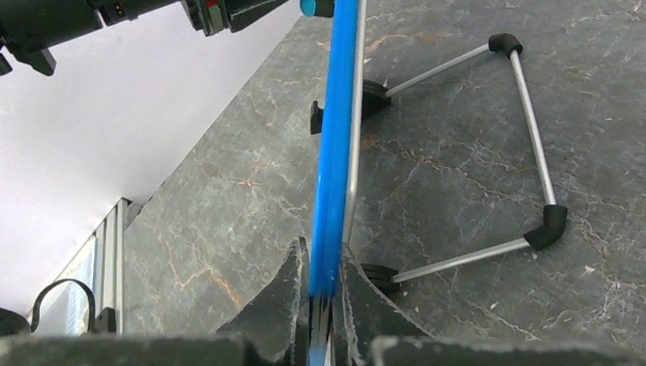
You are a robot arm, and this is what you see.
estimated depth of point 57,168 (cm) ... 65.0
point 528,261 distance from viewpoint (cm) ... 23.1
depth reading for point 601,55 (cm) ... 25.8
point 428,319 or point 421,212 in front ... point 428,319
